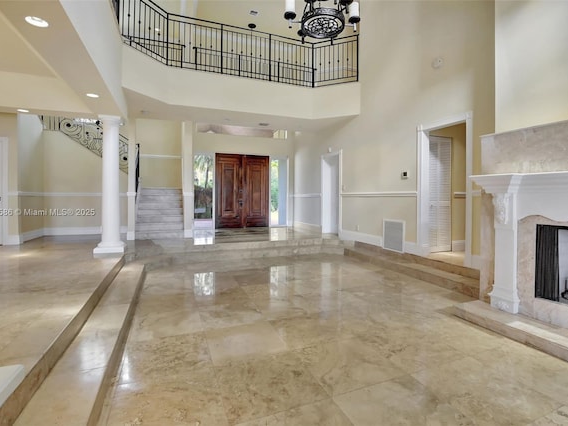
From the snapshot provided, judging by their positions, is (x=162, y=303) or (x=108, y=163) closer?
(x=162, y=303)

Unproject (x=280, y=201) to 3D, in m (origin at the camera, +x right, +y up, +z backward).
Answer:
(-0.11, 0.39, -10.39)

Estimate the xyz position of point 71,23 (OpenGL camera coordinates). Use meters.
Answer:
(-1.60, 1.43, -2.33)

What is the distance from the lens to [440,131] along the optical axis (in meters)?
5.47

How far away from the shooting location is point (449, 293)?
13.3 ft

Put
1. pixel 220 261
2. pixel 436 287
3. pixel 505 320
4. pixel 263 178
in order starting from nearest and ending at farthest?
pixel 505 320 < pixel 436 287 < pixel 220 261 < pixel 263 178

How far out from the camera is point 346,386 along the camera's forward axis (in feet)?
6.68

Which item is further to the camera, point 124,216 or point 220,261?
point 124,216

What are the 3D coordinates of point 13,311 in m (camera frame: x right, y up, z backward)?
(-2.18, -0.80, -2.50)

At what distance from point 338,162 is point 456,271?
426cm

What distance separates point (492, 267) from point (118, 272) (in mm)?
4813

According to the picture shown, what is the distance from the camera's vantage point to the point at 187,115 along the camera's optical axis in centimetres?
638

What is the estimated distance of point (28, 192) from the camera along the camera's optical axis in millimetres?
6328

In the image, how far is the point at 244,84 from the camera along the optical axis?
608 centimetres

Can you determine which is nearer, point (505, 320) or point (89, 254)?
point (505, 320)

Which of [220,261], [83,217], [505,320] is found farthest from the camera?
[83,217]

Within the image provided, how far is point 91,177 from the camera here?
7439 millimetres

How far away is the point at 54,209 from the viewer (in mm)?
7188

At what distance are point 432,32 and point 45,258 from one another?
6979 mm

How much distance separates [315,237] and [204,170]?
431 cm

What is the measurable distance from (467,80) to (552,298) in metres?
3.12

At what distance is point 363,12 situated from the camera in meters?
6.53

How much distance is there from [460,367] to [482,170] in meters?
2.17
